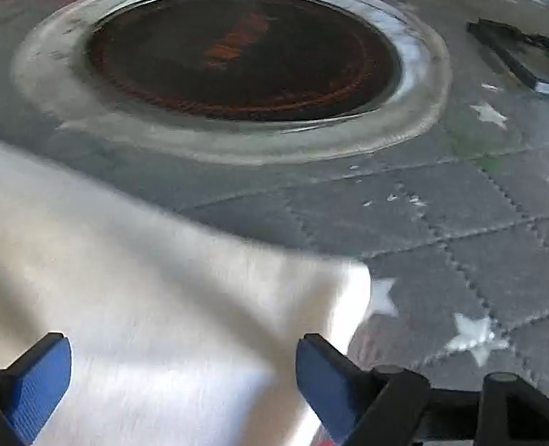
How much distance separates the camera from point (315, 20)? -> 40.2 cm
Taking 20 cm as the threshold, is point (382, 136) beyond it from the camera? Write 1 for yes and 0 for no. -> 1
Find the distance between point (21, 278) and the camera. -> 18.7 cm
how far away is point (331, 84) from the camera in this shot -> 32.7 cm
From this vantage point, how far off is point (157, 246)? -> 20.7 cm
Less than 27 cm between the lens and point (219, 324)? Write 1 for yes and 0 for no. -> 1
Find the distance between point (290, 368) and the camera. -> 17.5 cm
